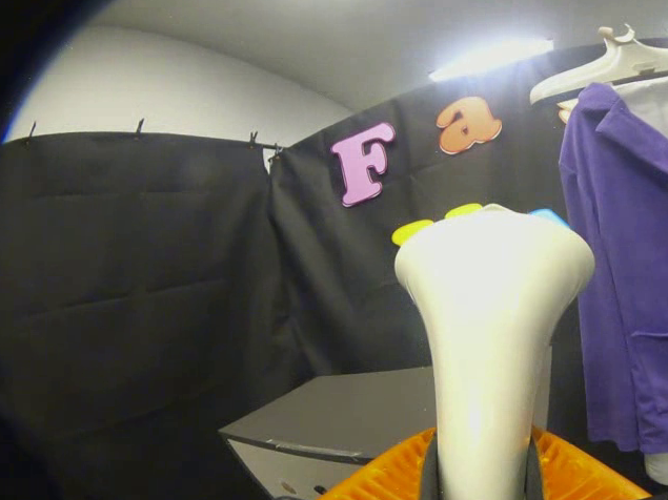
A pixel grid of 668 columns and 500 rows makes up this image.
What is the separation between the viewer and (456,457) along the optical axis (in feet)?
0.298

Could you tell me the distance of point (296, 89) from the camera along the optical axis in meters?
2.445

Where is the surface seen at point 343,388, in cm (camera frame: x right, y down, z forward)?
(0.1, 29.6, 61.7)

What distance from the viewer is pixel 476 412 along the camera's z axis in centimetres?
9.6

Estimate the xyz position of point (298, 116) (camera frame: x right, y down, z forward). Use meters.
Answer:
(-0.347, -1.095, 2.368)

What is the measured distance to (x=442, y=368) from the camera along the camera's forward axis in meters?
0.115

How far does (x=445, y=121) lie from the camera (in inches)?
40.01

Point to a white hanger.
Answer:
(632, 63)

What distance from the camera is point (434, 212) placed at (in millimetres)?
1016

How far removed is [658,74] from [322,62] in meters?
2.471

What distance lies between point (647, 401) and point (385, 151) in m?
1.093

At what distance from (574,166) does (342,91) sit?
2.742 meters

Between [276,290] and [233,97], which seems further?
[233,97]

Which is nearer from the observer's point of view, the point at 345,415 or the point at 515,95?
the point at 345,415

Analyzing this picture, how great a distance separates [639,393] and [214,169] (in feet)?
4.713

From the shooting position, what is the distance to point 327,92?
269.1 cm

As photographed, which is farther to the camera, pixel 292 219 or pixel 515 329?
pixel 292 219

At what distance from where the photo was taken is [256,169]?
4.671 ft
